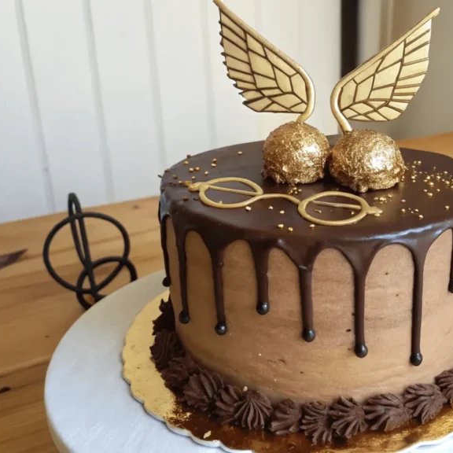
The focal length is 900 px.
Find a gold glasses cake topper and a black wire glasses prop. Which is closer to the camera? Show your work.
Gold glasses cake topper: pixel (300, 204), depth ≈ 44.4 cm
Black wire glasses prop: pixel (86, 255), depth ≈ 56.5 cm
Compare the depths: 44.4 < 56.5
Answer: gold glasses cake topper
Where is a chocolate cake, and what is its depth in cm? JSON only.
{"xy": [321, 296], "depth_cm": 42.5}
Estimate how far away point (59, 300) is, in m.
0.591
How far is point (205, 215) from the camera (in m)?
0.435
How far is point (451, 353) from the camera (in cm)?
47.3
